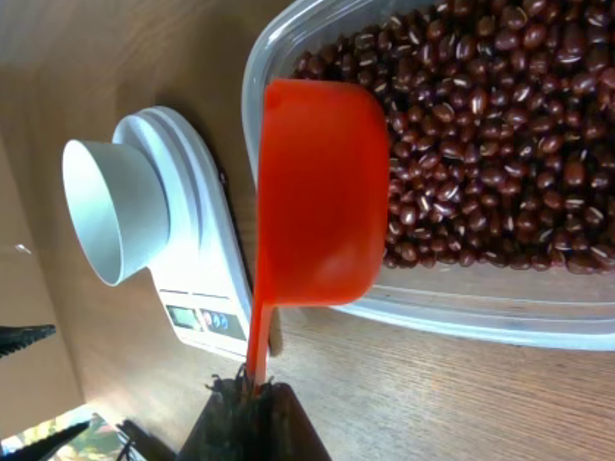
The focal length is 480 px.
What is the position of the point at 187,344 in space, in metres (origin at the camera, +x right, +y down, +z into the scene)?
(-0.122, 0.115, 0.472)

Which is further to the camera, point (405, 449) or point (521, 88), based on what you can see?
point (405, 449)

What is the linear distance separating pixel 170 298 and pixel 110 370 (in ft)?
1.479

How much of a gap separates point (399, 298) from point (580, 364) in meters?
0.090

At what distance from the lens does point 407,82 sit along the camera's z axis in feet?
0.558

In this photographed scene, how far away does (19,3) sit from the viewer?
66.5 centimetres

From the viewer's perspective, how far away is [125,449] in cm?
75.3

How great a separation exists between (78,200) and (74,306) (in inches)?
22.79

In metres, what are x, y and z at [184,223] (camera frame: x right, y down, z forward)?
(-0.095, -0.005, 0.359)

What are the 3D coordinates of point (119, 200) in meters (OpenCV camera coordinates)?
(-0.135, -0.022, 0.332)

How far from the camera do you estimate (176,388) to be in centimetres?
57.7

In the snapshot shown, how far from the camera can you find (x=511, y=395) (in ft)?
0.767

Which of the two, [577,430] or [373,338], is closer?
[577,430]

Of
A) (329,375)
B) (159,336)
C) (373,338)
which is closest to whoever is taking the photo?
(373,338)

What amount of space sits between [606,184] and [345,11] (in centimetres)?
9.6

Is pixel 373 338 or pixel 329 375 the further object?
pixel 329 375

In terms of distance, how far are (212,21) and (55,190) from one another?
0.594 metres

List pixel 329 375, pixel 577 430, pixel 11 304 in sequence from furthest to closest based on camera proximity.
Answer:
pixel 11 304, pixel 329 375, pixel 577 430

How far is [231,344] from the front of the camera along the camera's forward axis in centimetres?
39.9

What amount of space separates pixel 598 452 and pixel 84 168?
15.47 inches

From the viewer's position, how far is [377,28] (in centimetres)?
17.4

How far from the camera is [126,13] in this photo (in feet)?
1.391

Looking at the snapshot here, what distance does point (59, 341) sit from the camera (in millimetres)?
1087
